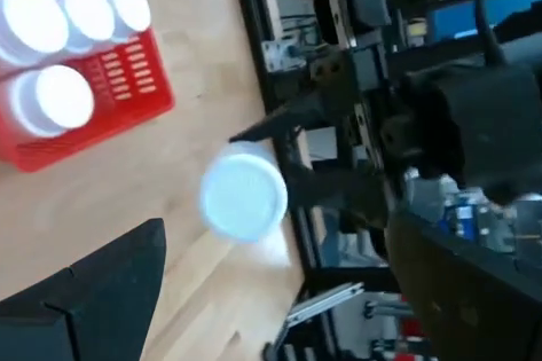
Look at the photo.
Suppose the white cylinder at pixel (45, 100) stays put and the gripper edges left from the camera's view. Does the gap between them shrink? Answer: yes
Would you disagree or agree with calling it a mistake to say the white cylinder at pixel (45, 100) is right of the gripper from the camera's view? Answer: agree
